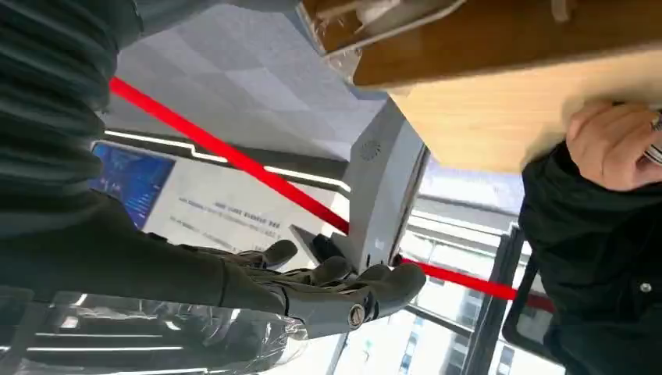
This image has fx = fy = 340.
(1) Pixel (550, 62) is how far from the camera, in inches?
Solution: 4.6 inches
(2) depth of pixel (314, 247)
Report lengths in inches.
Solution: 48.2 inches
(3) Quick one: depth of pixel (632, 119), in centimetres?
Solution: 29.0 centimetres
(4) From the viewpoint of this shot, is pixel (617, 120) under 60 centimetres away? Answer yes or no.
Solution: Yes
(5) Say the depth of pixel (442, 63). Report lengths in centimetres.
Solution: 14.6 centimetres
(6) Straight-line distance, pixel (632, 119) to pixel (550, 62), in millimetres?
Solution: 254 millimetres
